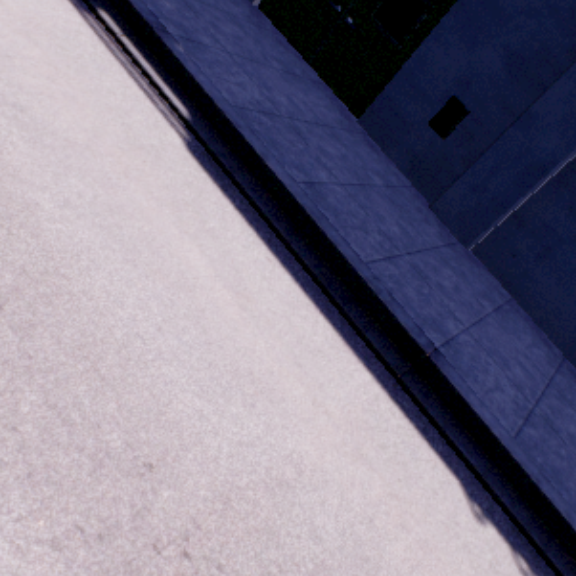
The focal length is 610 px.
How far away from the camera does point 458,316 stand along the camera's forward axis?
786 cm

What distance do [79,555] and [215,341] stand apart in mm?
2143

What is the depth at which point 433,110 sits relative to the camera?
10.6m

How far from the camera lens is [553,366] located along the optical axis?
9.13 meters

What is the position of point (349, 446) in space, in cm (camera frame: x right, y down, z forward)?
(49, 131, 486)

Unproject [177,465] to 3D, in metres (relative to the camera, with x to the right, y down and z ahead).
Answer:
(-0.68, 1.09, 3.58)

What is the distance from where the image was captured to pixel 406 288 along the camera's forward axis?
290 inches

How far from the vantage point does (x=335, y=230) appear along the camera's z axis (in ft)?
23.2

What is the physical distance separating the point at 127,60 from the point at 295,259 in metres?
3.01

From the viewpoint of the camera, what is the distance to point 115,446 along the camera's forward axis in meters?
3.39

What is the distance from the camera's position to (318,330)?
586 centimetres

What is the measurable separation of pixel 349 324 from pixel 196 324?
2140 millimetres

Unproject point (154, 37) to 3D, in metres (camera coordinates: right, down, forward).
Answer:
(-1.59, -2.86, 7.67)

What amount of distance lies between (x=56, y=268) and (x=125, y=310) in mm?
526

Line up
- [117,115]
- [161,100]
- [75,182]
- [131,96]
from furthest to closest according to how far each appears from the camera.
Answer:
[161,100]
[131,96]
[117,115]
[75,182]

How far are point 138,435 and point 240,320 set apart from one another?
1.74 metres

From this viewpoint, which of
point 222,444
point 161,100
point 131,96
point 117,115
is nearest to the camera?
point 222,444

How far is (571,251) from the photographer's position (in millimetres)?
9733

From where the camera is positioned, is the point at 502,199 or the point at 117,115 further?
the point at 502,199

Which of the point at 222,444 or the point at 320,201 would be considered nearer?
the point at 222,444

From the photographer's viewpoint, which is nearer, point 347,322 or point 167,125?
point 347,322

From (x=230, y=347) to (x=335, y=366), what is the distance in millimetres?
1247

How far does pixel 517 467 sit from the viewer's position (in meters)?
6.04
